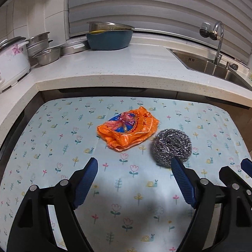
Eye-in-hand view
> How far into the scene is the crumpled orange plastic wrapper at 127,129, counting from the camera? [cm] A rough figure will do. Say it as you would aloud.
twenty-five centimetres
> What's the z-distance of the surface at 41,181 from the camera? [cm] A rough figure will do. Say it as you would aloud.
eighteen centimetres
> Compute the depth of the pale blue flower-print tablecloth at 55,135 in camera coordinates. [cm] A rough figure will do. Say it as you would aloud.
twenty-six centimetres
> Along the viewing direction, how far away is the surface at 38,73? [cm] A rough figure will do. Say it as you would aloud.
thirty-nine centimetres
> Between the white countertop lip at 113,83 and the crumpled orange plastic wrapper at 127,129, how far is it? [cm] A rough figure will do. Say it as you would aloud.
sixteen centimetres
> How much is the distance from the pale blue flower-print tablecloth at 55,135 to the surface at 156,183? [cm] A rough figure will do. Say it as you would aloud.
twenty-five centimetres
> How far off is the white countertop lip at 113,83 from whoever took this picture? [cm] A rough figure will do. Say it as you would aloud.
thirty-three centimetres
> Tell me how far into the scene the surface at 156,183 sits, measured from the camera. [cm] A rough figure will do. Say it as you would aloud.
eighteen centimetres
